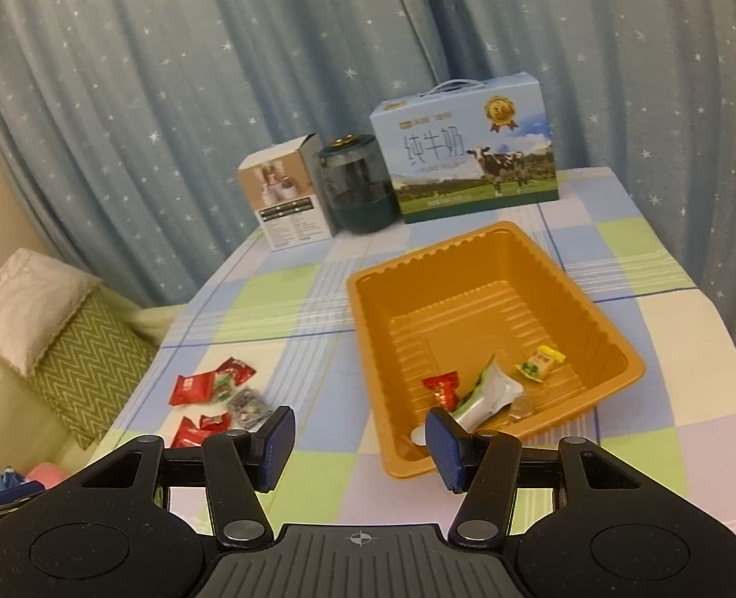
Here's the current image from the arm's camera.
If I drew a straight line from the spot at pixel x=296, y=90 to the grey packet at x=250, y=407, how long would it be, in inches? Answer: 27.0in
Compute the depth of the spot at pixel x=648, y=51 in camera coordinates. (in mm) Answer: 523mm
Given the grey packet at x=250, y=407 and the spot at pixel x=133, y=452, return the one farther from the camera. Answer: the grey packet at x=250, y=407
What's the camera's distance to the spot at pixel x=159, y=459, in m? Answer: 0.074m
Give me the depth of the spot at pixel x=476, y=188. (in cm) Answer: 62.2cm
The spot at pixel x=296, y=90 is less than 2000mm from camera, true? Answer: yep
